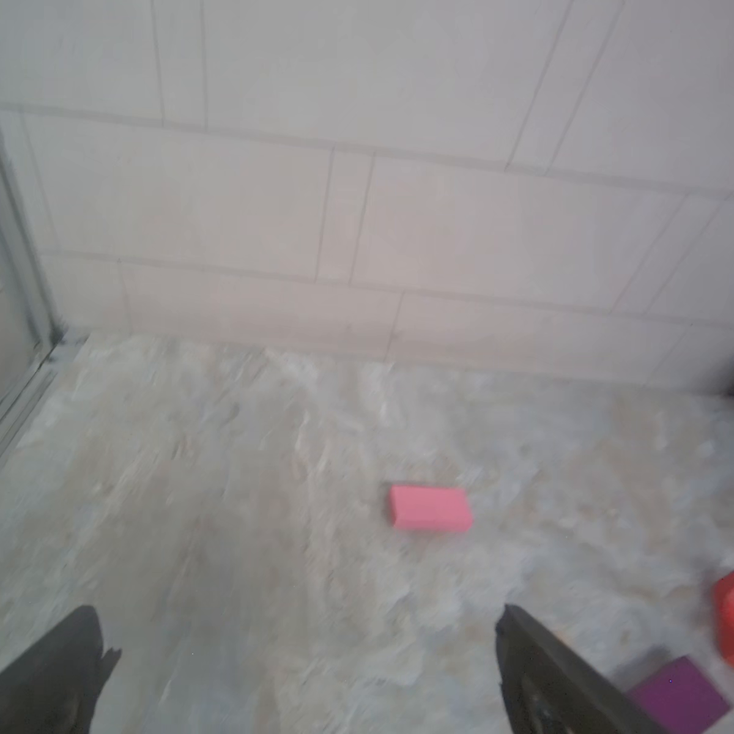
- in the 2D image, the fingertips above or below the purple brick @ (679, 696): Above
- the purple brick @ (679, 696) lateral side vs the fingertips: Right
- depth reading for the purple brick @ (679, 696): 23.9 cm
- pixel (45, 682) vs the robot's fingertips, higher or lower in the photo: Lower
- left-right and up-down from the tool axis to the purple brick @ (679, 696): Right 21.9 cm, down 17.7 cm
